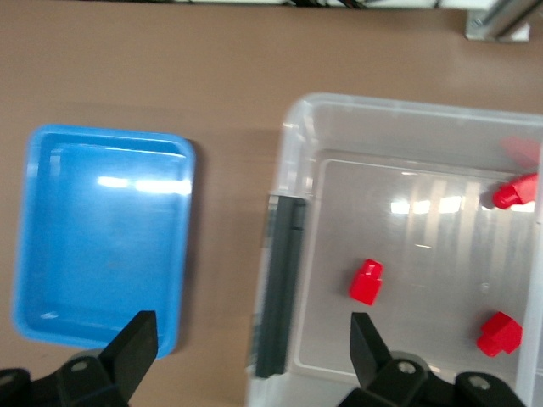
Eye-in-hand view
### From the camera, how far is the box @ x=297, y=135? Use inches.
Looks like 13 in.

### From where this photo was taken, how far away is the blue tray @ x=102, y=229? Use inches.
Depth: 20 in.

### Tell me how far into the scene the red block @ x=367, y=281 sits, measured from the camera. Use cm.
It's about 44 cm away.

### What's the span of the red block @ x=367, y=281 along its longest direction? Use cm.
I'd put the red block @ x=367, y=281 at 6 cm.

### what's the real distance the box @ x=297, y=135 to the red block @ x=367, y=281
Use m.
Straight line: 0.23 m.

